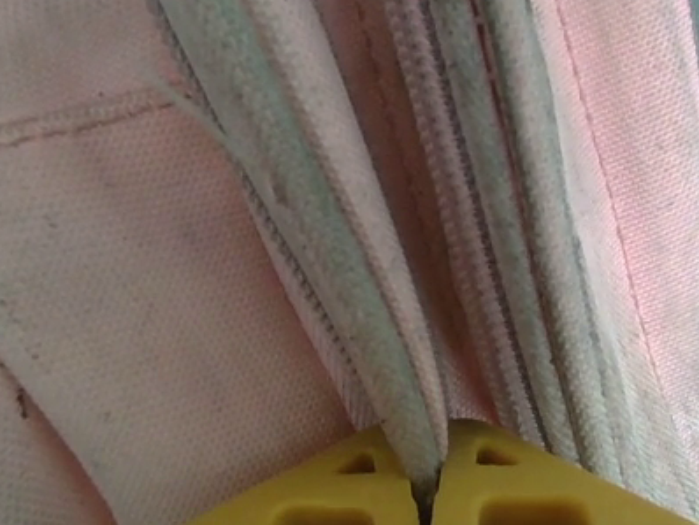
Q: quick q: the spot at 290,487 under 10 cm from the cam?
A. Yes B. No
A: A
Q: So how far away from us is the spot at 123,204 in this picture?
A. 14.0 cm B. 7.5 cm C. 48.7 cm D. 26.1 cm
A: B
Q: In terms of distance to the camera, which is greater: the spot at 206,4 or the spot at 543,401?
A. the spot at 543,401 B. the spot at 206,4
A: A
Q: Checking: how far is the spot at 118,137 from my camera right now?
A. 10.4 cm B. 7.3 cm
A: B
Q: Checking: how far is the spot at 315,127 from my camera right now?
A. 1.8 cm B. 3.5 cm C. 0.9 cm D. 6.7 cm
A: D
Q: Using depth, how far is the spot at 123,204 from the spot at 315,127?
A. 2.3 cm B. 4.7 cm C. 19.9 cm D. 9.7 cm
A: A
